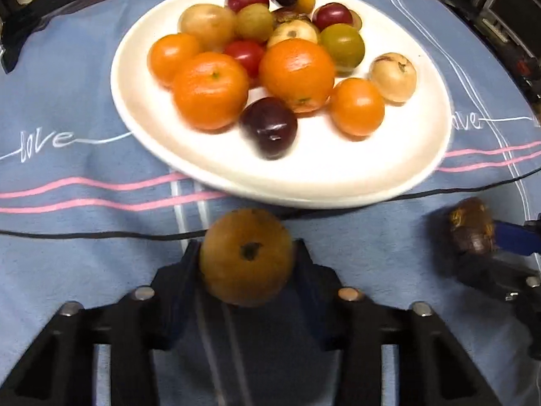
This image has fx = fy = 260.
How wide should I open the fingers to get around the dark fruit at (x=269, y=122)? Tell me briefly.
I'd put it at 1.0 in.
